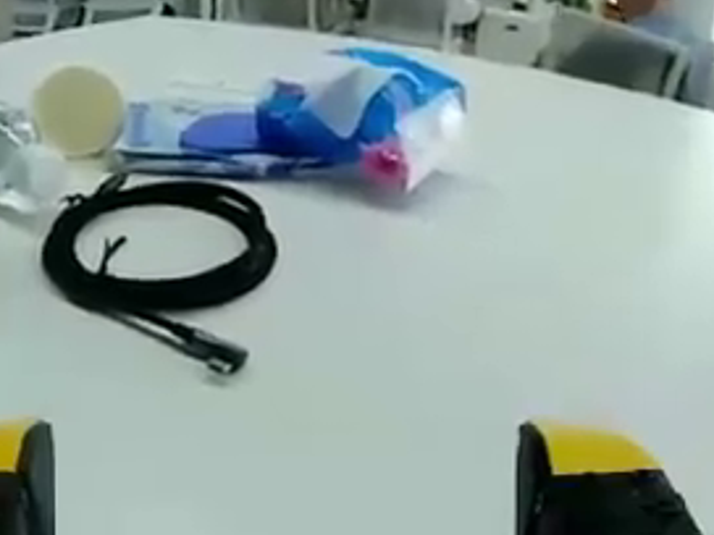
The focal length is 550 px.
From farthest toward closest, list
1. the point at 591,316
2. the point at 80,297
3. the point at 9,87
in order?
the point at 9,87
the point at 591,316
the point at 80,297

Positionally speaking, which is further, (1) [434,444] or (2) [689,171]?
(2) [689,171]

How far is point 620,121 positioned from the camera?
74.7 centimetres

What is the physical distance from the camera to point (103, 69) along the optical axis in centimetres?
65.9

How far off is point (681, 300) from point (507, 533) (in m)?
0.22

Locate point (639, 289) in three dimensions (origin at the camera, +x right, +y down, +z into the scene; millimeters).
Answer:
(181, 20, 321)

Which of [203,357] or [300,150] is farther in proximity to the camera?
[300,150]

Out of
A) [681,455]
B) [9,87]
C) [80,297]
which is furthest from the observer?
[9,87]

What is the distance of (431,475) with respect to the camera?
0.618 feet

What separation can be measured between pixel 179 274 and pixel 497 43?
2.94 meters

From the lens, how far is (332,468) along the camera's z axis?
0.611ft

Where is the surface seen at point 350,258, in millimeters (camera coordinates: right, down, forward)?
(-4, -5, 315)

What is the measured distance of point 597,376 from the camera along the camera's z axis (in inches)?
9.70

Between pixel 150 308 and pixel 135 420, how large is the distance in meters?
0.07

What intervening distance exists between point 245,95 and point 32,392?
482 mm

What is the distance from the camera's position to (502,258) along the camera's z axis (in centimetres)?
33.8

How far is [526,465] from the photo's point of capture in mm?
109

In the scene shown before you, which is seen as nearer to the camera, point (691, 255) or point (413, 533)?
point (413, 533)

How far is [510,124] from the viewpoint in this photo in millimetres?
626

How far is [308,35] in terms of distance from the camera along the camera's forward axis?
1091mm

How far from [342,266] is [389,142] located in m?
0.11

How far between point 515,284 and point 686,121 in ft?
2.57

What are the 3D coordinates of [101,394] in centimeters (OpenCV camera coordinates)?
(-9.6, 5.2, 19.4)
